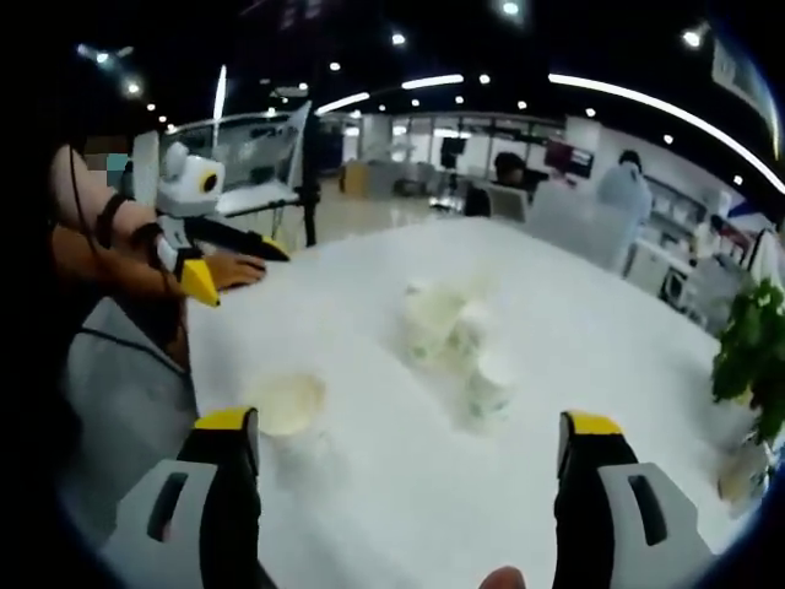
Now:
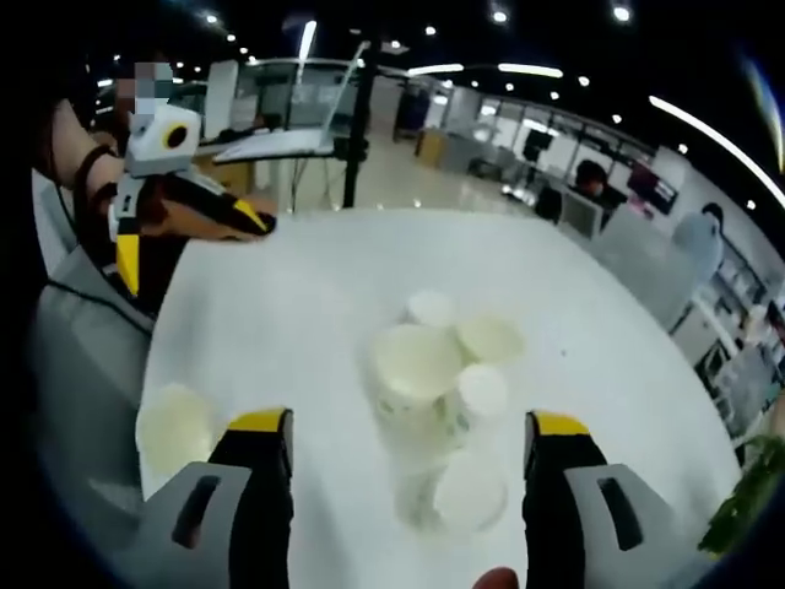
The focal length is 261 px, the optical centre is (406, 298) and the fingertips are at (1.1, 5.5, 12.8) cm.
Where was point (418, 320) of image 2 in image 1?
[419, 291]
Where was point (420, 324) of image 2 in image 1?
[422, 293]
